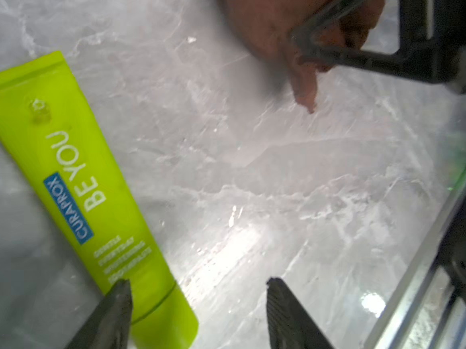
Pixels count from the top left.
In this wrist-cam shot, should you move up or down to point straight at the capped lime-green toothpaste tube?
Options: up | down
up
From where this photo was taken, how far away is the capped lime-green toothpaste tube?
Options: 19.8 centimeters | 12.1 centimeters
12.1 centimeters
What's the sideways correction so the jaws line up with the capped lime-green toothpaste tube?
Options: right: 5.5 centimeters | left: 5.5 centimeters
left: 5.5 centimeters
